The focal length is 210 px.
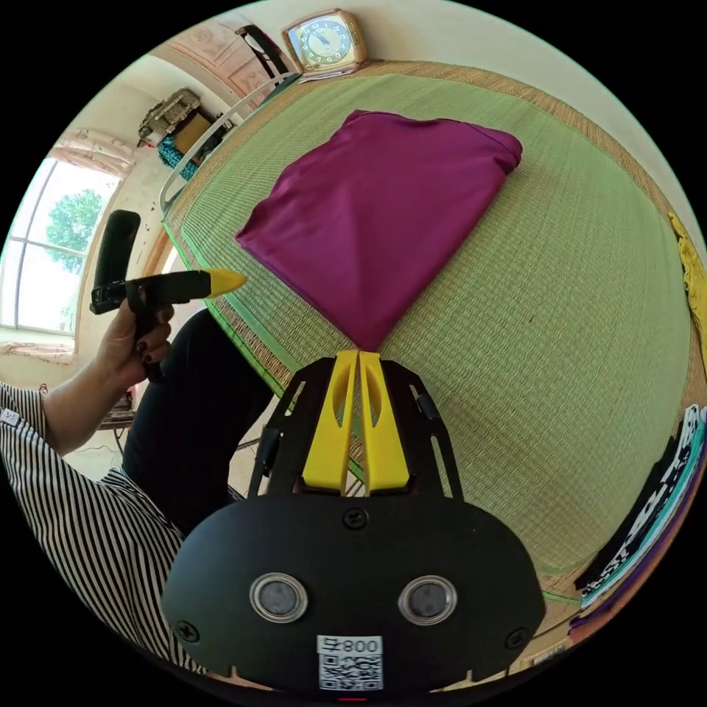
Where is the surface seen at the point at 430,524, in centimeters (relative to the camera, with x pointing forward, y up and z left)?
(4.2, -4.4, -2.0)

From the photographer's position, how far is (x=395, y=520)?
0.044 meters

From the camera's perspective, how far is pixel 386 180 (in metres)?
0.191

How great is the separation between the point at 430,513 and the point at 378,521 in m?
0.015

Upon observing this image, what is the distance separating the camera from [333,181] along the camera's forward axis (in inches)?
8.62

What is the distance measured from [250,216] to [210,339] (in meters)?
0.199

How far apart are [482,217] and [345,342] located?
0.201 m

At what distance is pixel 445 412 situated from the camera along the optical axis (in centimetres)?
16.2

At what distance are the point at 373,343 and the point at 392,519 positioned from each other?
0.498 feet

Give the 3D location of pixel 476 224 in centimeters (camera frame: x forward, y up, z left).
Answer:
(16.6, 13.9, -12.4)

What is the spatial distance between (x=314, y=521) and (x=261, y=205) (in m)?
0.365

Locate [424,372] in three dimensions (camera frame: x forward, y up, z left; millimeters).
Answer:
(172, -12, -58)

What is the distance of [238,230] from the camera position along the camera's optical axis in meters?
0.262

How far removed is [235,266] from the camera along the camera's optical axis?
9.61 inches

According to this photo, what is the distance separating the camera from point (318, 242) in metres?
0.205

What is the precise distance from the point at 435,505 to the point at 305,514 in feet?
0.117

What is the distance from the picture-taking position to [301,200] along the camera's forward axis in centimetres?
23.0

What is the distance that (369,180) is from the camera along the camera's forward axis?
0.661 feet
